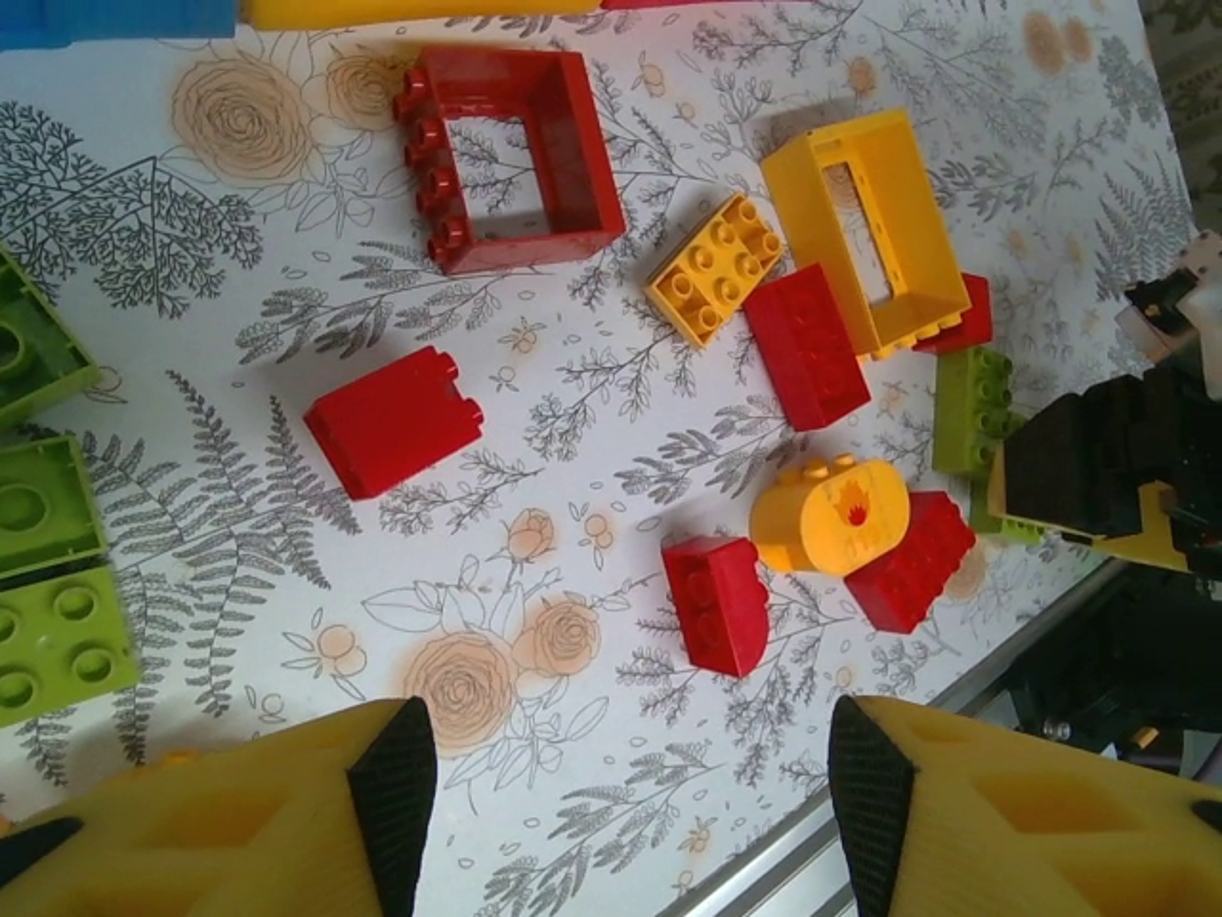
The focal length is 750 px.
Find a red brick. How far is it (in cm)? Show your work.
Position in the image: (392, 417)
Edge pixels: (369, 372), (423, 469)
Size in pixels = √((423 − 369)² + (469 − 372)²) = 111 px
Actual size ≈ 3.1 cm
Distance = focal length × actual size / size in pixels = 750 × 3.1 / 111 = 20.9 cm
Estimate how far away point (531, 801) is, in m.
0.26
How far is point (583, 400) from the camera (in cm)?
27.9
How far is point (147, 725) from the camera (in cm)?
20.5
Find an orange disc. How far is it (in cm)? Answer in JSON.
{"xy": [825, 516], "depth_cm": 29.1}
